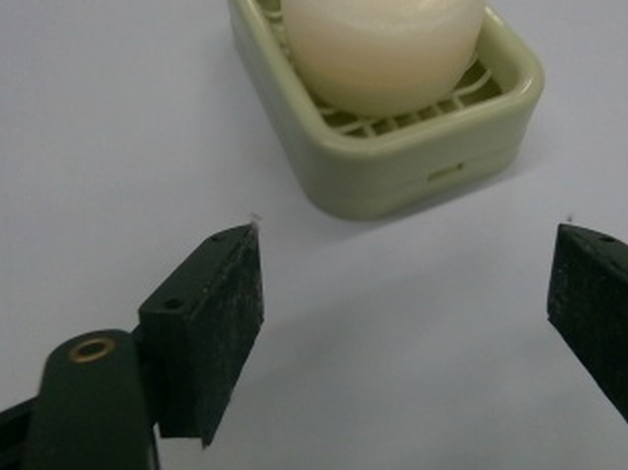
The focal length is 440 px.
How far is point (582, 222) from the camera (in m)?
0.15
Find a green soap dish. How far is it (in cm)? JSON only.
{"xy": [372, 164], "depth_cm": 12.9}
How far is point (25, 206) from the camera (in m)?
0.15
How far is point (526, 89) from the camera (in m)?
0.14
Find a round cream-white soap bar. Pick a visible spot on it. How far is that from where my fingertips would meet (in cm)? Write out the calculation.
Where the fingertips would meet: pixel (397, 257), depth ≈ 11.4 cm
Round cream-white soap bar: pixel (382, 39), depth ≈ 12.7 cm
Ahead = object depth − fingertip depth = 12.7 − 11.4 = 1.3 cm
Right of the fingertips ≈ -0.3 cm
Down from the fingertips ≈ -6.2 cm
Straight-line distance = √(ahead² + right² + down²) = √(1.3² + (-0.3)² + (-6.2)²) = 6.3 cm
